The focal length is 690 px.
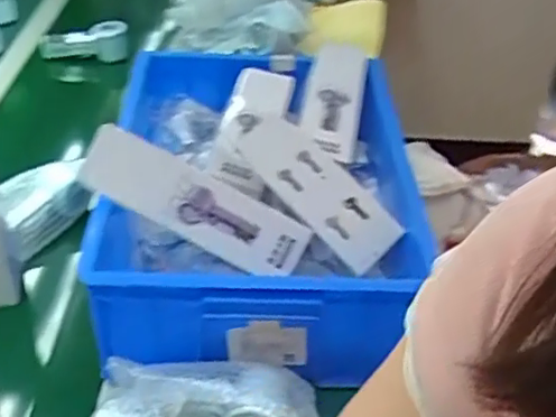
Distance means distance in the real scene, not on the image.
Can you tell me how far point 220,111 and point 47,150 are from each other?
23.26 inches

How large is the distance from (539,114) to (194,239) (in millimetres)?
1770

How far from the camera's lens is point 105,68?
129.5cm

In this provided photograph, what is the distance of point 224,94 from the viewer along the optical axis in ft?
3.296

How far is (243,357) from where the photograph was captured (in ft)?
2.292

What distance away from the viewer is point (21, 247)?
876 mm

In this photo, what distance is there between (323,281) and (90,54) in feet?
2.715

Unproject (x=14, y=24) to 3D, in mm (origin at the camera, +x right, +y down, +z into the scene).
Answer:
(-533, -373, 1376)

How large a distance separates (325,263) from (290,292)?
17.7 cm

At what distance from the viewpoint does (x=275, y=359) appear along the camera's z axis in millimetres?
712

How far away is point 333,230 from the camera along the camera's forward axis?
0.715m

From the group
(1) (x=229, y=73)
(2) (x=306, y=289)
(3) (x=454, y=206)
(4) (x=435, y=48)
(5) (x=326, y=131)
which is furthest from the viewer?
(4) (x=435, y=48)

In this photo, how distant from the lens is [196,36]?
1.116m

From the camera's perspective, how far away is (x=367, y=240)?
726mm

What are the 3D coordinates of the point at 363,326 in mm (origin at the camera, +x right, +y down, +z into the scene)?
(82, 113, 657)

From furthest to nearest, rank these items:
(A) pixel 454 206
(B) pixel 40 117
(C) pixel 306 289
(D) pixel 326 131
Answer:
(B) pixel 40 117, (A) pixel 454 206, (D) pixel 326 131, (C) pixel 306 289

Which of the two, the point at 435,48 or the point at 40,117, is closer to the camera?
the point at 40,117

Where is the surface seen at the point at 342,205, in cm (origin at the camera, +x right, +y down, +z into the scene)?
(6.8, -0.3, 72.6)

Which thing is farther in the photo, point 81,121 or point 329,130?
point 81,121

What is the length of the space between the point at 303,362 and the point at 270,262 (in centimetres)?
11.0

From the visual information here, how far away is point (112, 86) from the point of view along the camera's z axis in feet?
4.509

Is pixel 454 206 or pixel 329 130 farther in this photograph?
pixel 454 206

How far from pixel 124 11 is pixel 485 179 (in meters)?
0.910
